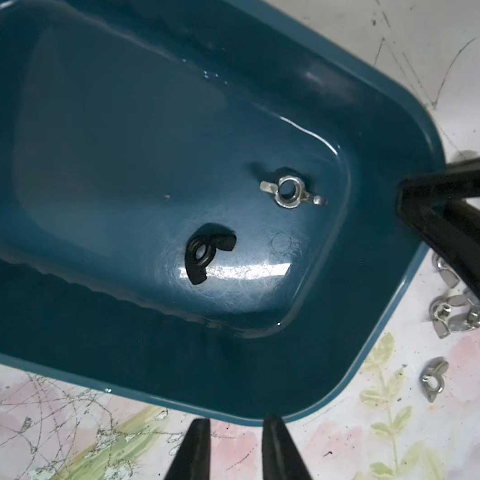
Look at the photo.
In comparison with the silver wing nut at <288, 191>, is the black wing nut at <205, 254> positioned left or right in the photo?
Left
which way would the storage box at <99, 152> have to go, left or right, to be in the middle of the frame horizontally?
Right
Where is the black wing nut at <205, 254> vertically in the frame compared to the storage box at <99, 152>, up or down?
Down
